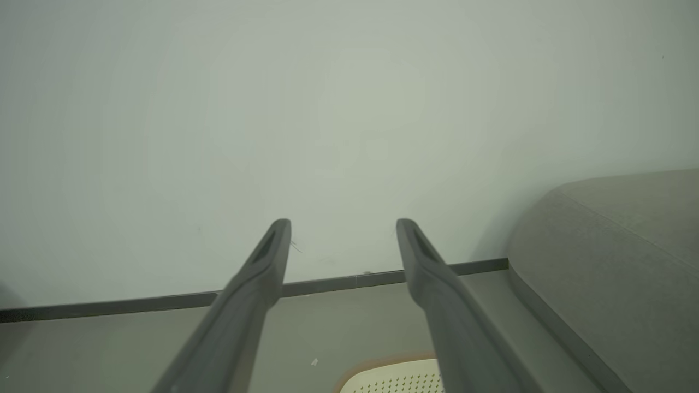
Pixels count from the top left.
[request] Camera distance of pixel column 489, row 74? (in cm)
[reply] 51.8 centimeters
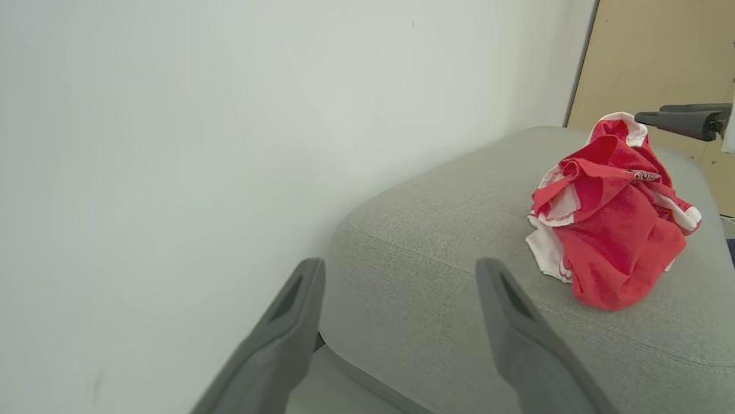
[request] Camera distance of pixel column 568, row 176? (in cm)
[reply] 41.1 centimeters
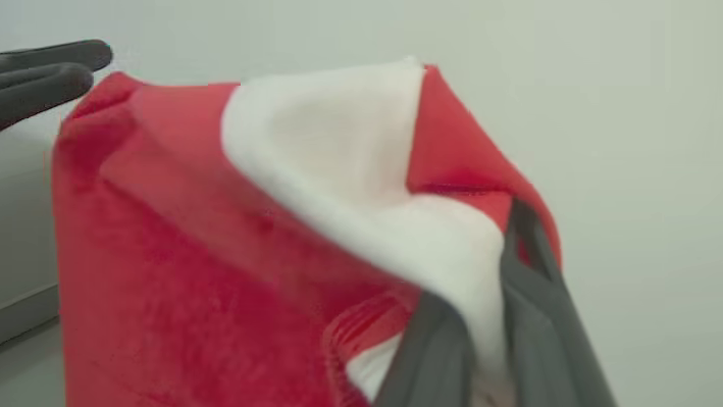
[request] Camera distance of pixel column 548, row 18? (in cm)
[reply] 40.5 centimeters
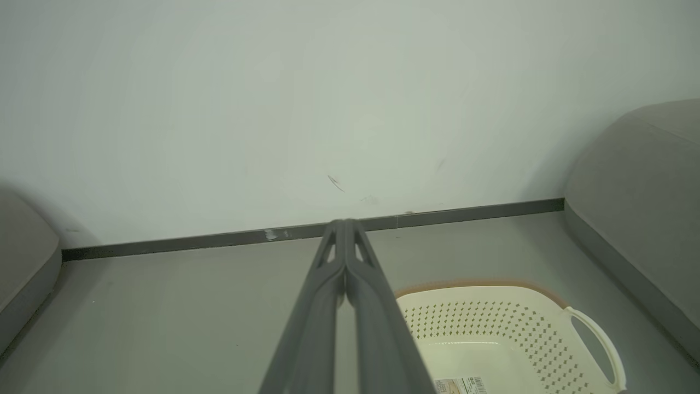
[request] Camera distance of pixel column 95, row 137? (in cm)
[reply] 56.1 centimeters
